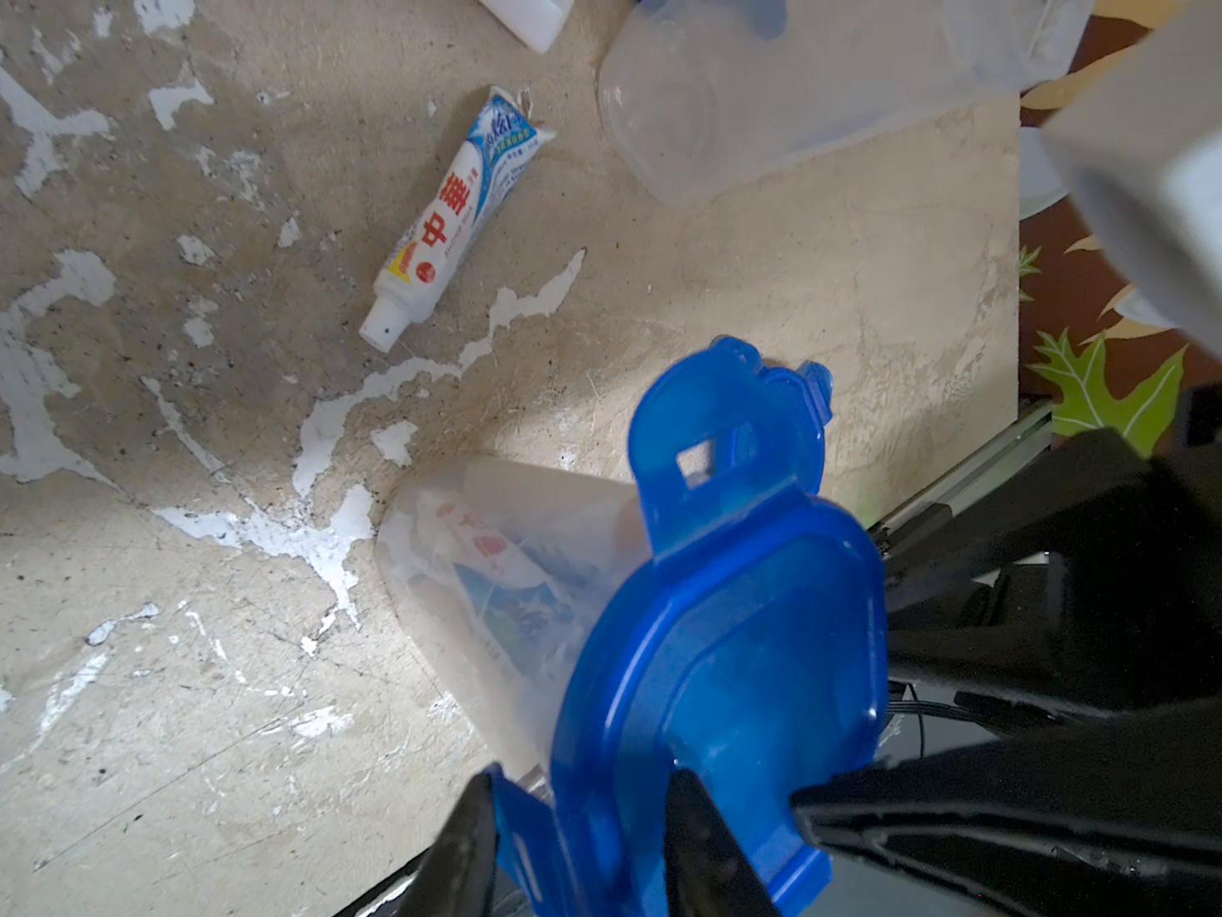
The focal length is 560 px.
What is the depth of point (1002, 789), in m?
0.088
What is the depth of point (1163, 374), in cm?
45.1
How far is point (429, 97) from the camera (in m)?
0.192
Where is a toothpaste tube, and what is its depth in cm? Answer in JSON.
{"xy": [451, 216], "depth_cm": 18.3}
